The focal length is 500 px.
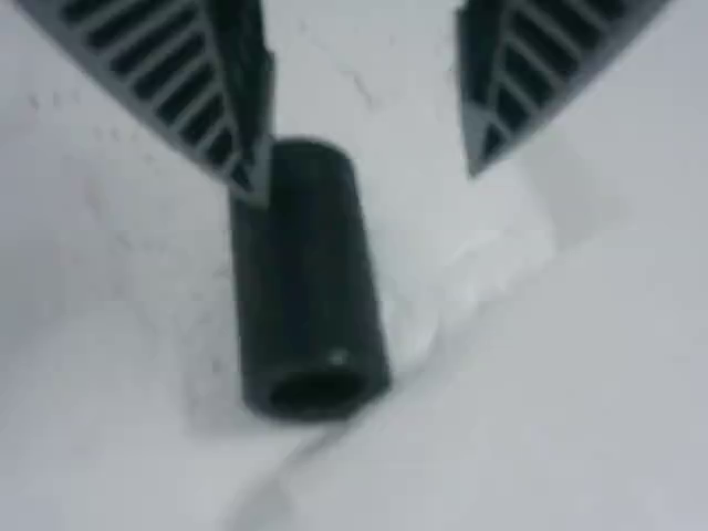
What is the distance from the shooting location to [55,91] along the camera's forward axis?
13.1cm

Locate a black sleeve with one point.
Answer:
[304, 278]

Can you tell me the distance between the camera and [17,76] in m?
0.13

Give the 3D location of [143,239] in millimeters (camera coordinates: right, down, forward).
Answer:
(-60, -5, 148)

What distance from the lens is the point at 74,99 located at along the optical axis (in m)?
0.13

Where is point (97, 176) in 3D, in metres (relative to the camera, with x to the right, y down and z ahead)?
(-0.069, -0.023, 0.140)

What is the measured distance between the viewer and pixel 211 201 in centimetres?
14.3

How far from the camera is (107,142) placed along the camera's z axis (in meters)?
0.14

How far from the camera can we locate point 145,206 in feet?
0.47

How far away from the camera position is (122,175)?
0.14 m

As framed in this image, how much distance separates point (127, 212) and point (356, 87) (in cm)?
7.4

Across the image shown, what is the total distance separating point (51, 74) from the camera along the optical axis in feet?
0.42
